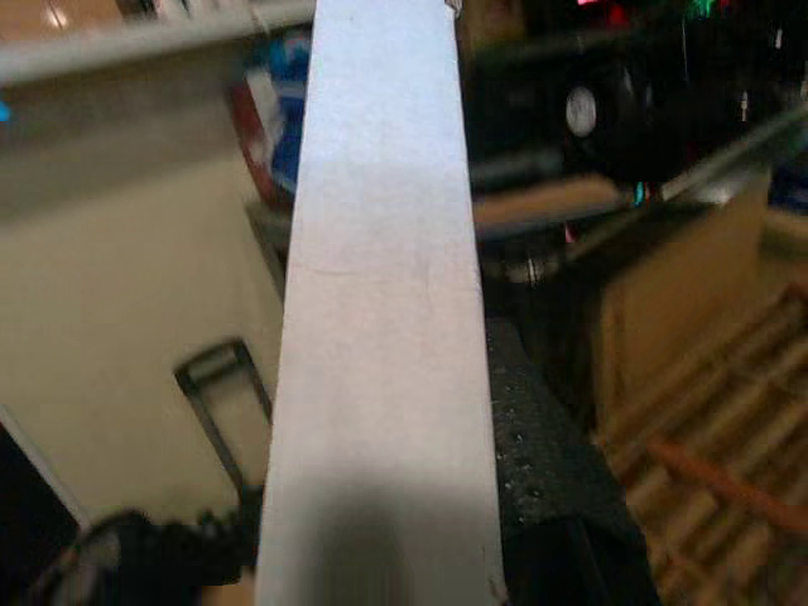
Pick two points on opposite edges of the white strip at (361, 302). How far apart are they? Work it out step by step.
Real size ≈ 2.3 cm
Endpoints: (287, 302), (480, 302)
Size in the image = 480 − 287 = 193 px
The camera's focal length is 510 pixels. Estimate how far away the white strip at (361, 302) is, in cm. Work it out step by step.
Distance = focal length × real size ÷ size in the image = 510 × 2.3 ÷ 193 = 6.1 cm
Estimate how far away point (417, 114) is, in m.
0.07
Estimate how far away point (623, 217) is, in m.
0.52
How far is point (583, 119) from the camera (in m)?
0.68
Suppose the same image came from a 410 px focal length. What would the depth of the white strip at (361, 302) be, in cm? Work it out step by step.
Distance = focal length × real size ÷ size in the image = 410 × 2.3 ÷ 193 = 4.9 cm
